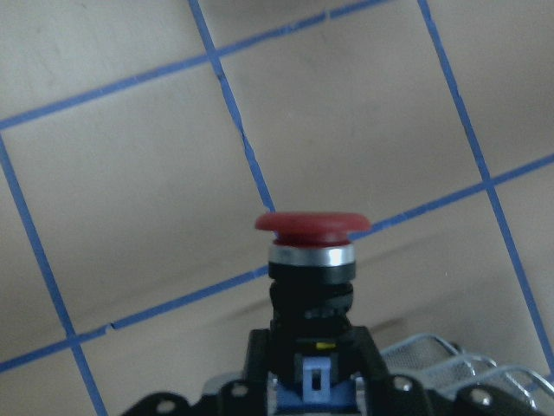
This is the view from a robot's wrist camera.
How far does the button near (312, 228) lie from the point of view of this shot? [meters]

Around 0.134m.

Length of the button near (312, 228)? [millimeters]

My estimate is 39mm.

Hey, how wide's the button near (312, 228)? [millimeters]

Approximately 12mm.

